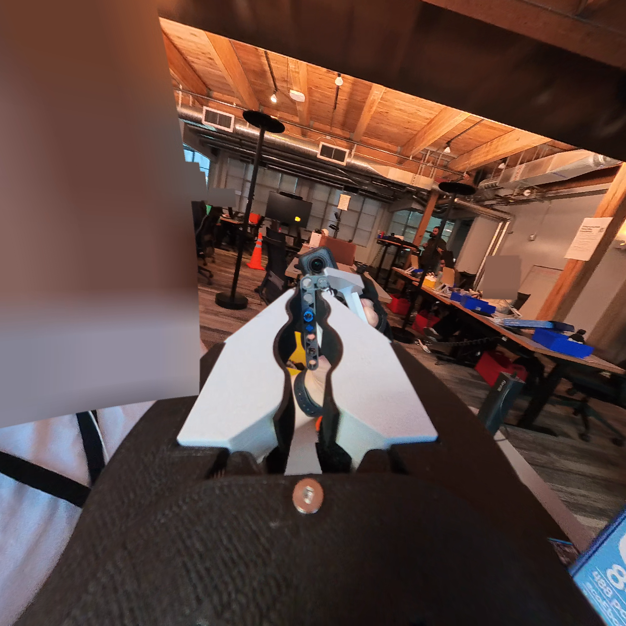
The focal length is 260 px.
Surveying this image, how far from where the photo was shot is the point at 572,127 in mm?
2337

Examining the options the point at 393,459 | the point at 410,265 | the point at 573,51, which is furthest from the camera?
the point at 410,265

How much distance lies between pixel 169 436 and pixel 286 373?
0.112 ft

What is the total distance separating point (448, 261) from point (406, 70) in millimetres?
2067

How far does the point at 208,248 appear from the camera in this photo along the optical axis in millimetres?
3621

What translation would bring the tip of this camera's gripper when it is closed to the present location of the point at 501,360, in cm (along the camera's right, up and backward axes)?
(209.8, -53.6, -276.1)

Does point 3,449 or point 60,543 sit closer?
point 3,449

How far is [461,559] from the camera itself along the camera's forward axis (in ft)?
0.139

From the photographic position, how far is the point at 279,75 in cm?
475.4

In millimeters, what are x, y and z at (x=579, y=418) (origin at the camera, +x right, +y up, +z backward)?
(2658, -1047, -2616)

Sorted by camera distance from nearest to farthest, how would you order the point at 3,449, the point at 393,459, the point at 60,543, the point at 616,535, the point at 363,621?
the point at 363,621 → the point at 393,459 → the point at 3,449 → the point at 60,543 → the point at 616,535

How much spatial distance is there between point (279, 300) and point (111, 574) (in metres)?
0.092

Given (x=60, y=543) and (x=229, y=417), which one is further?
(x=60, y=543)

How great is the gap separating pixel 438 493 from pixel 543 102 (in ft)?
11.563

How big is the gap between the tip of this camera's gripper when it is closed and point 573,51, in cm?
368.2

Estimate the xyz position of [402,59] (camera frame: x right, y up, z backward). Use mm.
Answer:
(752, 2139, -2216)

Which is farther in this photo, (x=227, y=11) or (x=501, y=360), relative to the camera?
(x=501, y=360)

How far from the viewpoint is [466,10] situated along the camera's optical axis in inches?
83.28

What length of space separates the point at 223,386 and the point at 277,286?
2271 mm

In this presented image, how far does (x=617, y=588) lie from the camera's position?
0.266 meters

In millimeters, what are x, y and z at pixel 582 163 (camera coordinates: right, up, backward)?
(3404, 1892, -3317)

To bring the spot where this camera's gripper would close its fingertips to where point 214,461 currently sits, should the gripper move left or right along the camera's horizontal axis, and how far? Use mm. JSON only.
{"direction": "left", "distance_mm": 21}

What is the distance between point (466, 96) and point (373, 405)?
3.202 meters

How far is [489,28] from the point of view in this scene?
7.079ft

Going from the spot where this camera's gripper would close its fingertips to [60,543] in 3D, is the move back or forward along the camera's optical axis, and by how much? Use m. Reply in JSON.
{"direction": "forward", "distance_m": 0.097}

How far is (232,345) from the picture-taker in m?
0.093

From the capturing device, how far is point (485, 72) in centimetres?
223.7
